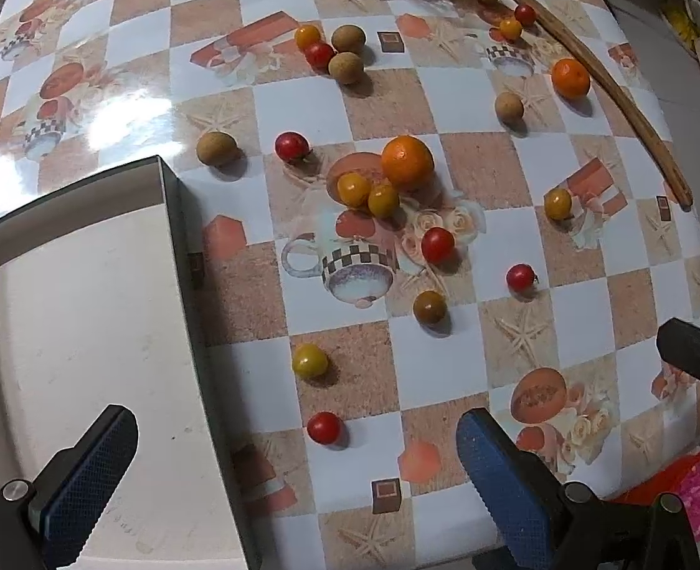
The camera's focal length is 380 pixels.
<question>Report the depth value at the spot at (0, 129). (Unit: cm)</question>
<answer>23.9</answer>
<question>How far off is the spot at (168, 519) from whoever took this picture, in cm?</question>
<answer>21.6</answer>
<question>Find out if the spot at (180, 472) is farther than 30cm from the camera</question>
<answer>No.</answer>
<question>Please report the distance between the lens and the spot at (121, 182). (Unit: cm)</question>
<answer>22.8</answer>
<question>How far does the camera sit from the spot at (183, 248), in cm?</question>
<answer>23.4</answer>
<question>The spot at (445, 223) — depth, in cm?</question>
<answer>26.5</answer>
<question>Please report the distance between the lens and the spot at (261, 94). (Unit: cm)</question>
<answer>26.4</answer>
